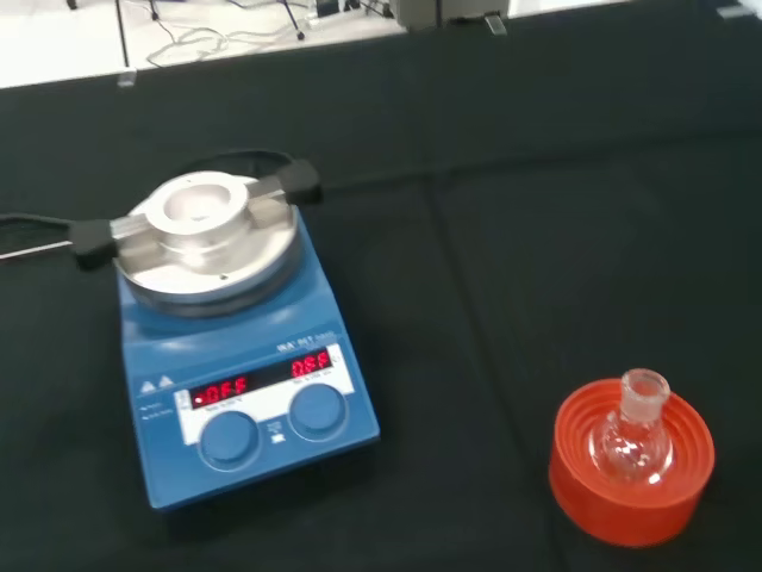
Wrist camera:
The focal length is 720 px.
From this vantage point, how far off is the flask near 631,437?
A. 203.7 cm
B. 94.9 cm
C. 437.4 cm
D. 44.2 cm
D.
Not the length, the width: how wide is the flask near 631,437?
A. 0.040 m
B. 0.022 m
A.
